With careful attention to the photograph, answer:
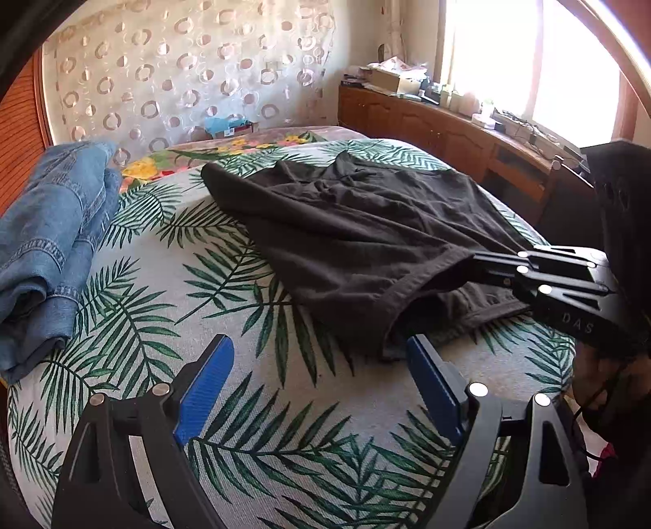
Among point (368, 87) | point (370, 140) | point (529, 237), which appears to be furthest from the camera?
point (368, 87)

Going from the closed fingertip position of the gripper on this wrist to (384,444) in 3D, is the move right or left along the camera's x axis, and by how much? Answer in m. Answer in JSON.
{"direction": "right", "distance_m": 0.034}

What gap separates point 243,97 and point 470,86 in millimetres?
1589

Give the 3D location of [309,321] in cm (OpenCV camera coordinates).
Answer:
(-0.6, 2.9, 15.7)

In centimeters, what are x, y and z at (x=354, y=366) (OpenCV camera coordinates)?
(2.0, 5.2, 13.6)

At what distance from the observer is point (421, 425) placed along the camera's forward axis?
11.1 centimetres

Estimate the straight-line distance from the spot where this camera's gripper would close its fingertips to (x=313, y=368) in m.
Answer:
0.019

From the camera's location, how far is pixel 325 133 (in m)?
1.219

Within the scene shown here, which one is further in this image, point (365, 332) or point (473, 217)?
point (473, 217)

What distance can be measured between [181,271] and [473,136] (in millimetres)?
1404

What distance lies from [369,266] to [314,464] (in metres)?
0.128

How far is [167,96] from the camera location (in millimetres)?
1199

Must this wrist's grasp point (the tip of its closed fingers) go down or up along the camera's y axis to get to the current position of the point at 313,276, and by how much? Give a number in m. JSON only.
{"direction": "up", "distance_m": 0.033}

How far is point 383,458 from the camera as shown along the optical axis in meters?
0.099

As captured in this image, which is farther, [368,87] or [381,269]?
[368,87]

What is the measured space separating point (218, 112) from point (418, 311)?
6.534 ft

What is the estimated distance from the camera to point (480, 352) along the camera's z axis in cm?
14.1

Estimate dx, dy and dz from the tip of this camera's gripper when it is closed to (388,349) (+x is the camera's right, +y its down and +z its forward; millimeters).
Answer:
(41, 9, 10)

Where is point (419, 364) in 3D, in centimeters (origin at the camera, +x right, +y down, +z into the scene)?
(3.8, 3.4, 8.6)

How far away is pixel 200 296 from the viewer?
0.167 m

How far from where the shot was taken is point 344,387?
128mm

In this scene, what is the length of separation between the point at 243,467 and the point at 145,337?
107 mm

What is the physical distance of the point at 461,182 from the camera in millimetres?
296

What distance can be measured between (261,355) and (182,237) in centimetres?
14.3

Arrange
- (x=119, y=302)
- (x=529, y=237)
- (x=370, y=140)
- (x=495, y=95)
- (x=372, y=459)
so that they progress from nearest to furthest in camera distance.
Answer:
1. (x=372, y=459)
2. (x=119, y=302)
3. (x=529, y=237)
4. (x=370, y=140)
5. (x=495, y=95)

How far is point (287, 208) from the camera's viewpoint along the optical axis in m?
0.200

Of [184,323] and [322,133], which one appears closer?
[184,323]
